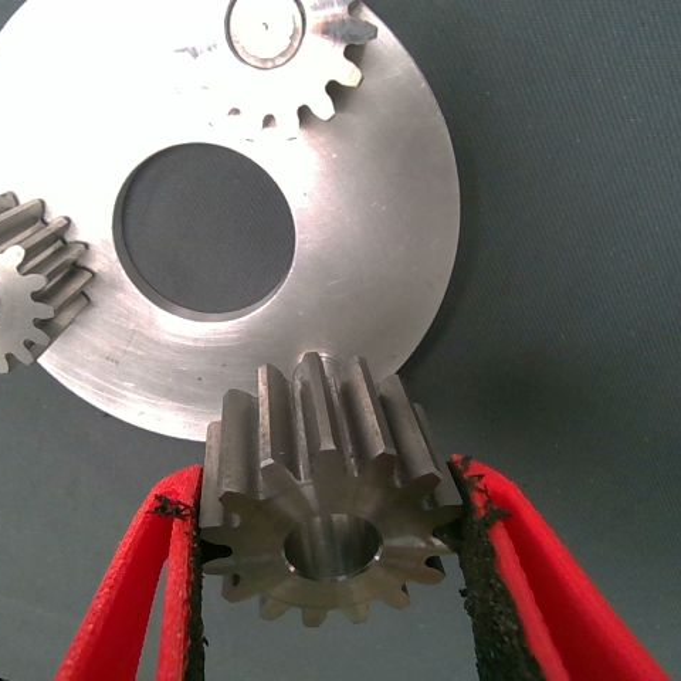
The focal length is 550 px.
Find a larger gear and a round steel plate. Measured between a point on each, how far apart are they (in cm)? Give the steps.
Larger gear: pixel (328, 493), depth: about 8.1 cm
Round steel plate: pixel (85, 88), depth: about 13.2 cm
Gap across the image: about 10.0 cm
Depth gap = 13.2 - 8.1 = 5.1 cm
Straight-line distance = sqrt(gap across the image^2 + depth gap^2) = sqrt(10.0^2 + 5.1^2) = 11.2 cm
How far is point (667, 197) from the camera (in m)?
0.147
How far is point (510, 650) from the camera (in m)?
0.065
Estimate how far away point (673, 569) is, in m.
0.205
